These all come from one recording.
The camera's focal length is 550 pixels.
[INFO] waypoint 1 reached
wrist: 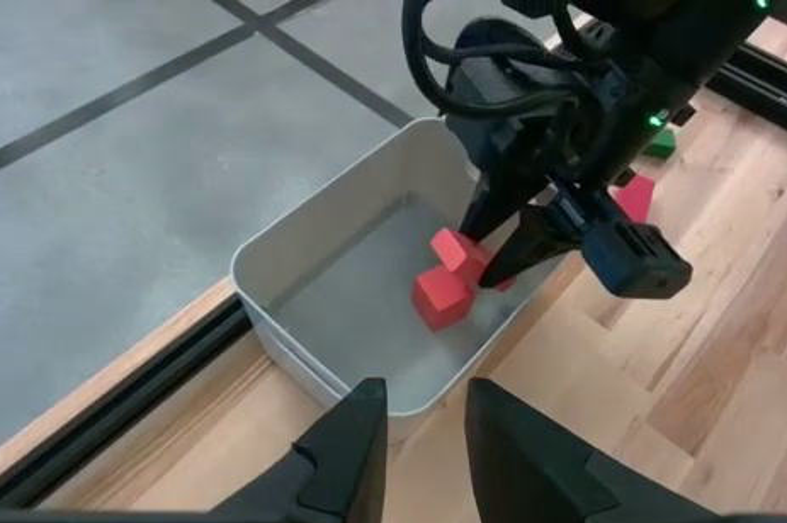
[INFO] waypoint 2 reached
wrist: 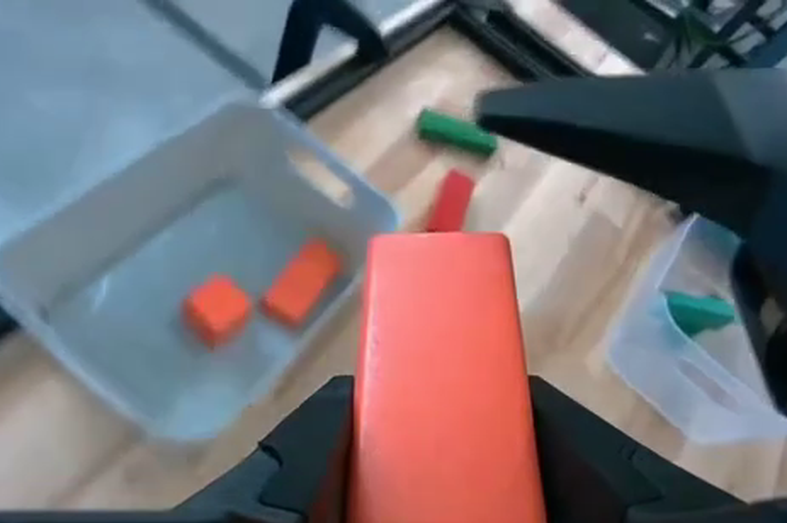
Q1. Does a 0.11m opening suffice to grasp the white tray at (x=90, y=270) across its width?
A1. nope

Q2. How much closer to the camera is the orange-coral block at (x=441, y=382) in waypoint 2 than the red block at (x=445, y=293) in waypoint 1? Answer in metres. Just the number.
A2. 0.266

